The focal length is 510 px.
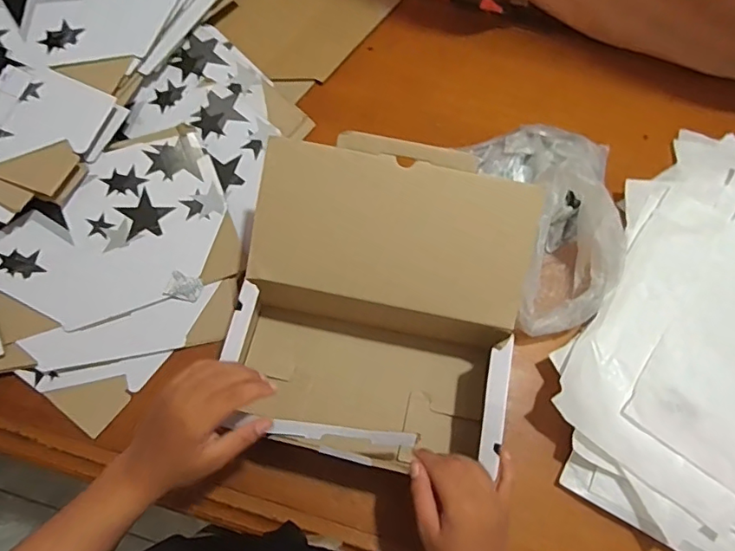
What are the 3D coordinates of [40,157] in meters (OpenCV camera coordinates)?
(-0.368, -0.133, 0.570)

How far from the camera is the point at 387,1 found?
2.660 ft

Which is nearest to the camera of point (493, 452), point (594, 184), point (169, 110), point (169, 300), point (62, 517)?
point (62, 517)

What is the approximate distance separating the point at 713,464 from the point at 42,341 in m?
0.74

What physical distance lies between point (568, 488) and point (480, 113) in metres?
0.50

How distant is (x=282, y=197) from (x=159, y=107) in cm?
27.4

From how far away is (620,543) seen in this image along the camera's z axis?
1.747 ft

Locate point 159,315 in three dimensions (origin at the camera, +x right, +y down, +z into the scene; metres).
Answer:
(-0.244, 0.047, 0.596)

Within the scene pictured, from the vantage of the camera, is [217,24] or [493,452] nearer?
[493,452]

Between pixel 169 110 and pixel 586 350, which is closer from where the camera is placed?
pixel 586 350

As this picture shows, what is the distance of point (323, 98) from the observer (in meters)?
0.72

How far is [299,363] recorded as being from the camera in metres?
0.60

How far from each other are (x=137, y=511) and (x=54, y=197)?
1.203 feet

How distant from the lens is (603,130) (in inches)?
28.63

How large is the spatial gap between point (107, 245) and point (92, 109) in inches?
6.31

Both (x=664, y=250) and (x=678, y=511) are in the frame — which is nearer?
(x=678, y=511)

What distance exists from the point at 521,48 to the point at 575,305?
0.43 metres

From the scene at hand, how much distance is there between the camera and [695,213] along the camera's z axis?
64.2 centimetres

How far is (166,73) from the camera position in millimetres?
663

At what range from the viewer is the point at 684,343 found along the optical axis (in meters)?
0.59

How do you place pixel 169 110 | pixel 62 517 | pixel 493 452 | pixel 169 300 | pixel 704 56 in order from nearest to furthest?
pixel 62 517 < pixel 493 452 < pixel 169 300 < pixel 169 110 < pixel 704 56

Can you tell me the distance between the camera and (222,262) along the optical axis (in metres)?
0.62

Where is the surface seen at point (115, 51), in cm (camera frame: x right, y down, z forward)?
(-30.7, -27.3, 61.9)
